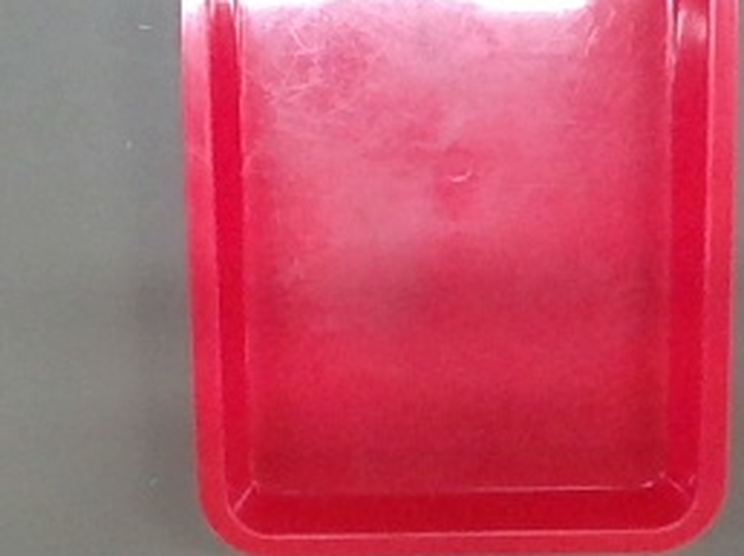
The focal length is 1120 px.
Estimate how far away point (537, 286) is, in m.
0.573
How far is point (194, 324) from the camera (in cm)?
54.9
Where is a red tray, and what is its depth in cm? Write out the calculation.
Location: (462, 79)
Endpoints: (191, 220), (730, 211)
Apparent size = sqrt((730 - 191)^2 + (220 - 211)^2) = 539 px
Physical size: about 26.2 cm
Distance = focal length * physical size / apparent size = 1120 * 26.2 / 539 = 54.4 cm
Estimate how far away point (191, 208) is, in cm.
54.0
